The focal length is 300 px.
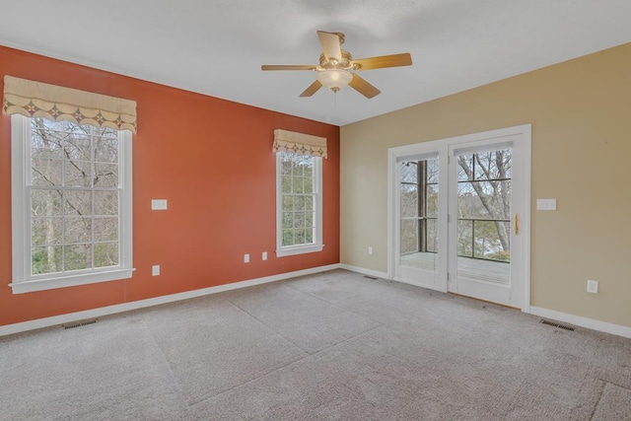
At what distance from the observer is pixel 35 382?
6.80 feet

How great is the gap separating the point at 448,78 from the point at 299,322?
3.22 metres

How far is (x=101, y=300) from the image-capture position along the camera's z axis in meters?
3.26

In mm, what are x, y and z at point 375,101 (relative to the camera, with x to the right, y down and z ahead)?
(846, -1553, 4230)

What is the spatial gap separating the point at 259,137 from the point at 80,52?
222cm

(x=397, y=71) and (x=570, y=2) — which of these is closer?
(x=570, y=2)

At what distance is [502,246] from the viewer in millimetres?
3596

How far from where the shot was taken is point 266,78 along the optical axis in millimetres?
3479

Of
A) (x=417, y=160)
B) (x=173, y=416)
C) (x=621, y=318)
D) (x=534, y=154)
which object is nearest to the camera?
(x=173, y=416)

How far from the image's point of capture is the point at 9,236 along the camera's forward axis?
280 centimetres

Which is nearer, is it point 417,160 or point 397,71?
point 397,71

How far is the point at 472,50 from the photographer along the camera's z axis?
2.86m

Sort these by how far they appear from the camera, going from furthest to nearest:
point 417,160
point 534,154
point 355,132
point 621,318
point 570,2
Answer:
1. point 355,132
2. point 417,160
3. point 534,154
4. point 621,318
5. point 570,2

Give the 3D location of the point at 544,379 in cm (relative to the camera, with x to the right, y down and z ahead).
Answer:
(162, 119, 211)

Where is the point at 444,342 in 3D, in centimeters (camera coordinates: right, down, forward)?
(115, 118, 266)

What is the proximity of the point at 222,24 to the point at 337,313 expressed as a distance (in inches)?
119

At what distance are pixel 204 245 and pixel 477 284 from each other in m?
3.59

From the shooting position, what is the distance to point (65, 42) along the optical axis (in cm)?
275

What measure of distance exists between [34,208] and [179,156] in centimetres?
151

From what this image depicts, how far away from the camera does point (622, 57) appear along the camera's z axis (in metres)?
2.73

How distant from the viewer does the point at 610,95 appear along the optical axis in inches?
110

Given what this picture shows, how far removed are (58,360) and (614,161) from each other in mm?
5128

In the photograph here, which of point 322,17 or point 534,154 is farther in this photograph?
point 534,154
